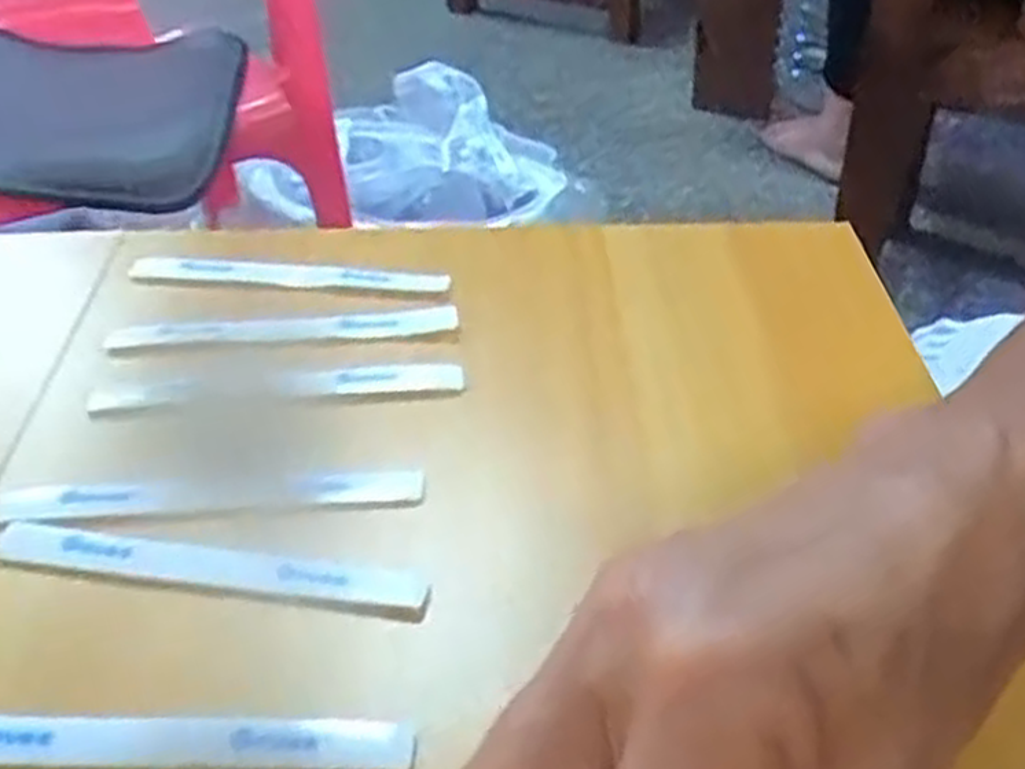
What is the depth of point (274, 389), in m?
0.34
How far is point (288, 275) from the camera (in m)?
0.39
